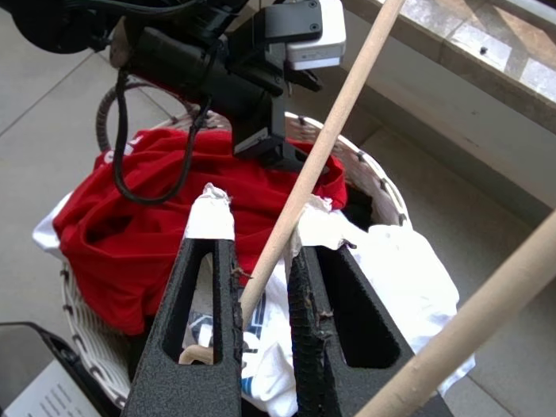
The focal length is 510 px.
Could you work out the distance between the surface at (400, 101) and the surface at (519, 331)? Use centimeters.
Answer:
approx 38.9 centimeters
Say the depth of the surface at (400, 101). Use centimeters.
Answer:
Estimated at 86.0 centimeters.
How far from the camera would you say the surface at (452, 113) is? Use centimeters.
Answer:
It's roughly 77.2 centimeters from the lens.
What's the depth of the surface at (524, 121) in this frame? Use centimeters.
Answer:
Close to 66.4 centimeters.
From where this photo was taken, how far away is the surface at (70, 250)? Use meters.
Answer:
0.468 meters.
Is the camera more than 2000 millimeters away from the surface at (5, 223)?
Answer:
nope
